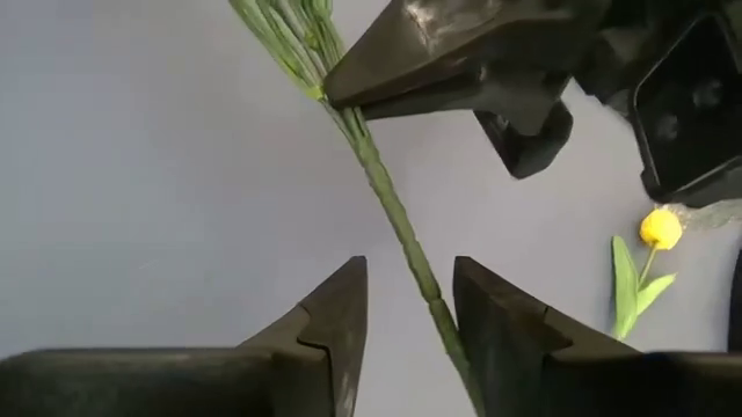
The gripper's remaining advance to be level with the broad green leaf at pixel (624,270) is 21.7 cm.
Centering the tool tip on the broad green leaf at pixel (624,270) calls for a sideways translation of 22.7 cm right.
